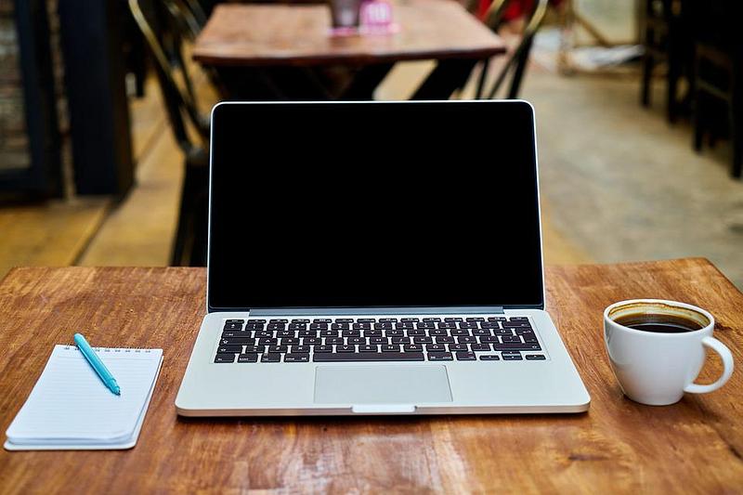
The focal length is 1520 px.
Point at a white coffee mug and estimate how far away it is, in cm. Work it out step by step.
Location: (661, 352)
Edges: (604, 336), (732, 372)
Apparent size = sqrt((732 - 604)^2 + (372 - 336)^2) = 133 px
Physical size ≈ 10.5 cm
Depth = focal length * physical size / apparent size = 1520 * 10.5 / 133 = 120.0 cm
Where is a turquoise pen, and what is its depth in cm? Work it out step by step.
Location: (97, 364)
Edges: (75, 333), (120, 395)
Apparent size = sqrt((120 - 75)^2 + (395 - 333)^2) = 77 px
Physical size ≈ 6.3 cm
Depth = focal length * physical size / apparent size = 1520 * 6.3 / 77 = 124.4 cm
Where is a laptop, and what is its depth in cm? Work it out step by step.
Location: (376, 265)
Edges: (209, 248), (543, 281)
Apparent size = sqrt((543 - 209)^2 + (281 - 248)^2) = 336 px
Physical size ≈ 30.4 cm
Depth = focal length * physical size / apparent size = 1520 * 30.4 / 336 = 137.5 cm
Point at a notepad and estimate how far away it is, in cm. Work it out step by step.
Location: (86, 401)
Edges: (5, 444), (159, 368)
Apparent size = sqrt((159 - 5)^2 + (444 - 368)^2) = 172 px
Physical size ≈ 13.7 cm
Depth = focal length * physical size / apparent size = 1520 * 13.7 / 172 = 121.1 cm
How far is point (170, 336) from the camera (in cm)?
136.1
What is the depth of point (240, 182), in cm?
137.3
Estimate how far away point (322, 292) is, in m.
1.365
